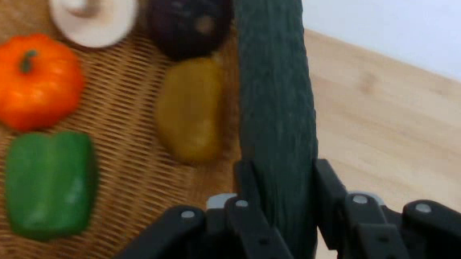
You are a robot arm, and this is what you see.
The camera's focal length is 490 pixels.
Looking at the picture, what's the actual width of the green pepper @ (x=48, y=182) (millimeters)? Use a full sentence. The real-world width of the green pepper @ (x=48, y=182) is close to 67 millimeters.
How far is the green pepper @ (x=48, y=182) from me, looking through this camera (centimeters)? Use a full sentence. Relative to the camera, the green pepper @ (x=48, y=182) sits at a depth of 35.3 centimeters.
